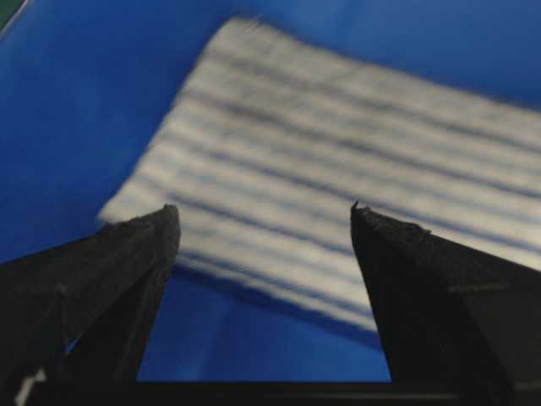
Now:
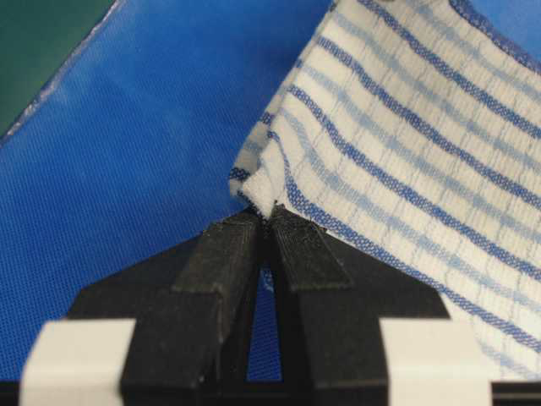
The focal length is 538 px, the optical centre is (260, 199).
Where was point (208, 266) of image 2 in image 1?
on the gripper
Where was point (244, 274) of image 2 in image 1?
on the gripper
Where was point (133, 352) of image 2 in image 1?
on the gripper
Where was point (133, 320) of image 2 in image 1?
on the gripper
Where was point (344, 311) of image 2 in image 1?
on the gripper
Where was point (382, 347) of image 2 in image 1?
on the gripper
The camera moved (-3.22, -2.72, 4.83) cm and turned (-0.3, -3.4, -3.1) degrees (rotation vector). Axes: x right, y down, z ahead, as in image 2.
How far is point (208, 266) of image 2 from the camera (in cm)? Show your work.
In image 1: it moves with the camera, so can't triangulate
Depth by eye ≈ 10.6 cm
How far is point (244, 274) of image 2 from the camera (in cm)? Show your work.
In image 1: it moves with the camera, so can't triangulate
Depth by eye ≈ 11.7 cm
